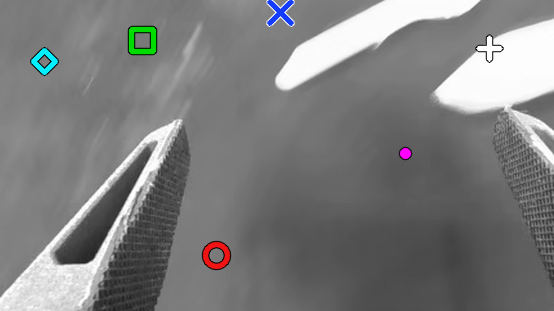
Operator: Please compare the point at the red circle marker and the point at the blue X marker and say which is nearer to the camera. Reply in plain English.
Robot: Between the point at the blue X marker and the point at the red circle marker, the nearer to the camera turns out to be the point at the red circle marker.
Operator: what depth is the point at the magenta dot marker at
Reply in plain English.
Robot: From where the picture was taken, the point at the magenta dot marker is about 0.241 m away.
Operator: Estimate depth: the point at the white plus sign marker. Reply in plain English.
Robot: The point at the white plus sign marker has a depth from the camera of 0.245 m.
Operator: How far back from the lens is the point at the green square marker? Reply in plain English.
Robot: Along the camera's viewing axis, the point at the green square marker is 0.279 m out.
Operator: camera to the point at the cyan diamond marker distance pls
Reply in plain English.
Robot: Relative to the camera, the point at the cyan diamond marker sits at a depth of 0.271 m.
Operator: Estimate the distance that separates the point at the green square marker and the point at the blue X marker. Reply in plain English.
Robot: The distance of the point at the green square marker from the point at the blue X marker is about 0.096 m.
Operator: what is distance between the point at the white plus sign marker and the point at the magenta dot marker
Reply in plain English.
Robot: The distance from the point at the white plus sign marker to the point at the magenta dot marker is 0.086 m.
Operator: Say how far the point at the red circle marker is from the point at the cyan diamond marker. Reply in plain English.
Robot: Going straight from the point at the red circle marker to the point at the cyan diamond marker covers 0.170 m.
